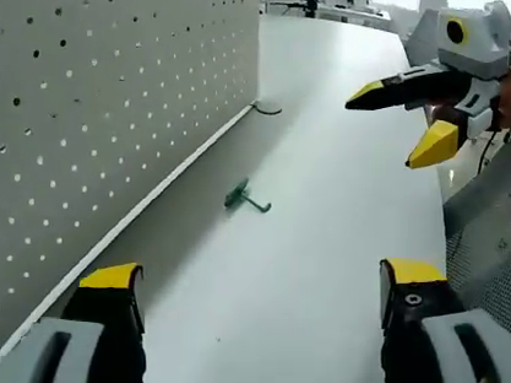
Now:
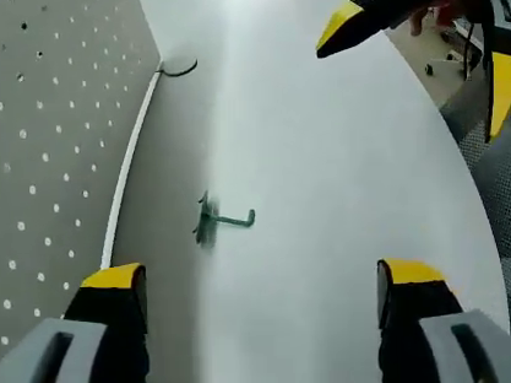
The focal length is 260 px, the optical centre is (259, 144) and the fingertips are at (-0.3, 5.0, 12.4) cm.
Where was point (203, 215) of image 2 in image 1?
[237, 192]
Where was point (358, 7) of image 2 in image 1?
[381, 85]
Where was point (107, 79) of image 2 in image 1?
[208, 95]
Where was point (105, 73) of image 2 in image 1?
[209, 90]
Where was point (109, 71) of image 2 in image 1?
[212, 91]
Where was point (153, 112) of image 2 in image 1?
[233, 130]
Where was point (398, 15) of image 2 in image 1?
[413, 100]
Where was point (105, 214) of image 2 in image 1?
[155, 183]
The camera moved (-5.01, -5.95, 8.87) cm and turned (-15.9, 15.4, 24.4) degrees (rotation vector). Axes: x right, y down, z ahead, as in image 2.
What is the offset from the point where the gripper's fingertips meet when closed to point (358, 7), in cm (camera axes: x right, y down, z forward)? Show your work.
Same point in image 1: (381, 85)
Lens distortion: large, but it mostly cancels out here
Corrected for the turn = (381, 85) rotated by (15.9, -15.4, -24.4) degrees = (264, -24)
Shift in x = 264 - 358 = -94 px
Pixels from centre = 264 - 259 = 5 px
Depth = (focal length × move right - pixels from centre × move ahead) / shift = (260 × (-5.01) - 5 × 8.87) / (-94) = (-1302.6 - 44.35) / (-94) = -1346.95 / (-94) = 14.3 cm
Right of the camera ≈ 6.4 cm
Down from the camera ≈ -8.9 cm
Offset = (right, down, depth) - fingertips = (6.4, -8.9, 14.3) - (-0.3, 5.0, 12.4) = (6.7, -13.9, 1.9) cm
Between the fingers? no
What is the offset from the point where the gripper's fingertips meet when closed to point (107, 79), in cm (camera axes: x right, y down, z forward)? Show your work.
Same point in image 1: (208, 95)
Lens distortion: too large to triangulate
Depth by eye ≈ 21.8 cm
Right of the camera ≈ -15.0 cm
Down from the camera ≈ -6.5 cm
Offset = (right, down, depth) - fingertips = (-15.0, -6.5, 21.8) - (-0.3, 5.0, 12.4) = (-14.7, -11.5, 9.4) cm
Between the fingers? no
